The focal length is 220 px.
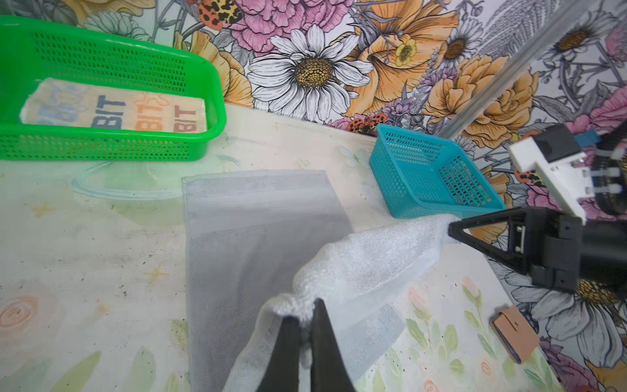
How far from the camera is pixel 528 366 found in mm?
465

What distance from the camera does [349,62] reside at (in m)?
0.599

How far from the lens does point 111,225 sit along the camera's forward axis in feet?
1.116

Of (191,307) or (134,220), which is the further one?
(134,220)

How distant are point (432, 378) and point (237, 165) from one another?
0.529 m

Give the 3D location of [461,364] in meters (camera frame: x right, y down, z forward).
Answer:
(0.296, 0.310, 0.416)

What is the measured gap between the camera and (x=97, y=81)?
467 mm

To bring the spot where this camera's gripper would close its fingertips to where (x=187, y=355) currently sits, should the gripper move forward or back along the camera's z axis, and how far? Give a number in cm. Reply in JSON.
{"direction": "forward", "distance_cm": 19.3}

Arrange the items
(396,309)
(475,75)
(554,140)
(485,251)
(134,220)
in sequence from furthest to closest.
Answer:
(475,75), (396,309), (134,220), (485,251), (554,140)

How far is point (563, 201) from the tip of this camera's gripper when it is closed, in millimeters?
279

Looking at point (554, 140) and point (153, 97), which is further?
point (153, 97)

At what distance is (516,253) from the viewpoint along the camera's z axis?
0.239 metres

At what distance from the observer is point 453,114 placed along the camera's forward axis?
0.785 meters

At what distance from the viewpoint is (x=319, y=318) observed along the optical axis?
8.1 centimetres

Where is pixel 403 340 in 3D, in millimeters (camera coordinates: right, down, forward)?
(178, 258, 401)

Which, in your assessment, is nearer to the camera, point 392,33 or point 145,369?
point 145,369

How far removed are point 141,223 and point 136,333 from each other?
14.9cm

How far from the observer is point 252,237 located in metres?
0.409

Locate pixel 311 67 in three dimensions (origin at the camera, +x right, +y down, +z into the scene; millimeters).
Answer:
(15, -306, 595)

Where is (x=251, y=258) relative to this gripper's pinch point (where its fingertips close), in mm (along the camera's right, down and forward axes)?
(-94, 63, 293)

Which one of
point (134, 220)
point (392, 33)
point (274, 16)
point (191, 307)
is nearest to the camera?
point (191, 307)

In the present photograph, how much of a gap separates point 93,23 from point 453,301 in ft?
3.151

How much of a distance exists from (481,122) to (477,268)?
1.494ft

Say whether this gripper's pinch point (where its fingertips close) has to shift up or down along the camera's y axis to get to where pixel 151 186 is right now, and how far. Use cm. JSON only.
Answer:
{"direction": "up", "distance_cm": 5.5}

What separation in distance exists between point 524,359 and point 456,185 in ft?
1.403

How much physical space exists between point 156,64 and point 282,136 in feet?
1.031

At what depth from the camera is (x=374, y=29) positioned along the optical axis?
1.785ft
